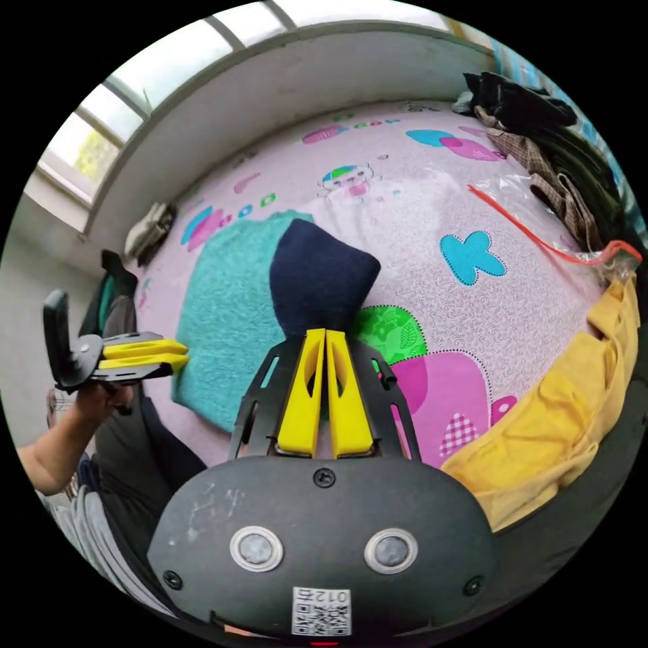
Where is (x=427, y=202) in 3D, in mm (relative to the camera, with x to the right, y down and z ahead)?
(165, -208, 240)

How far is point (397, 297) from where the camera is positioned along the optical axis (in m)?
0.220

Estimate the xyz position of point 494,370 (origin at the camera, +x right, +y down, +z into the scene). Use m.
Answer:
(0.192, 0.046, 0.161)

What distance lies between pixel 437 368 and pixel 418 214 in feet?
0.747

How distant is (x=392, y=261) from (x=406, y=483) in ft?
0.802

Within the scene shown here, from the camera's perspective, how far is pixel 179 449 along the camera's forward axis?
24.0 cm

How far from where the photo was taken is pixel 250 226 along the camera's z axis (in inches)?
10.82

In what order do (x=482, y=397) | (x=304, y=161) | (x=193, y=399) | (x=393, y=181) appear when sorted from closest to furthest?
(x=482, y=397)
(x=193, y=399)
(x=393, y=181)
(x=304, y=161)

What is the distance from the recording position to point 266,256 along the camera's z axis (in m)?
0.227

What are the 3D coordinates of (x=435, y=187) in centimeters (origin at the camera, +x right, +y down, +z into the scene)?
(19.2, -25.1, 24.3)

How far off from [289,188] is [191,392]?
44.4 centimetres

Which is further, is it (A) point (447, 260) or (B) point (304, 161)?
(B) point (304, 161)

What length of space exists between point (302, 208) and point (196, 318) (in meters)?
0.272

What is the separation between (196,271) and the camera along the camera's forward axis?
264 mm

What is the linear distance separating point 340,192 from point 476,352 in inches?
13.52

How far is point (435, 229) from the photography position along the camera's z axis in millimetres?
225

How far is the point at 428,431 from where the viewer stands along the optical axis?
0.170 m

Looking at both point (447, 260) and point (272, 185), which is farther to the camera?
point (272, 185)

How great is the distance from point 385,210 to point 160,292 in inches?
24.58

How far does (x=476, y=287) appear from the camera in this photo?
7.46 inches

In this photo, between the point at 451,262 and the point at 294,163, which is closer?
the point at 451,262

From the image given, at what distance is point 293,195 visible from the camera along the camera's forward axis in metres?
0.342

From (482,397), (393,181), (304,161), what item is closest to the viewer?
(482,397)
